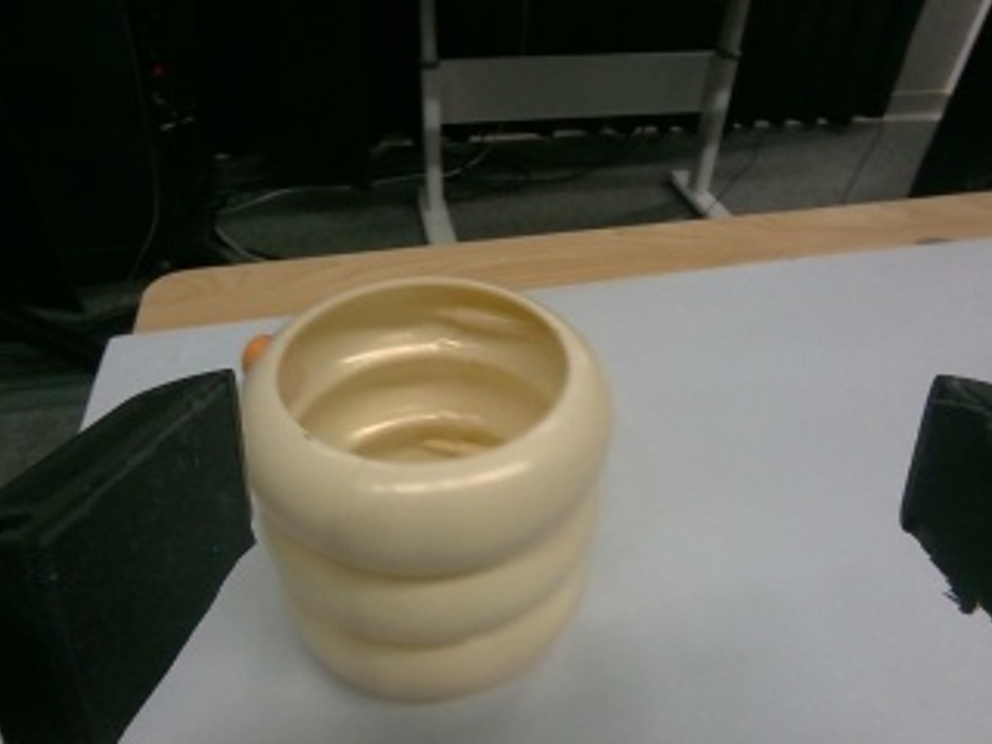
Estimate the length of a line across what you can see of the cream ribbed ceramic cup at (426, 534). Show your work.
Real size ≈ 12.9 cm
Opposite edges: (426, 280), (426, 699)
Size in pixels = 699 - 280 = 419 px
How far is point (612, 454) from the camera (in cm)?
29.5
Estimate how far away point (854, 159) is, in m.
2.100
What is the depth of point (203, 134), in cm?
166.4
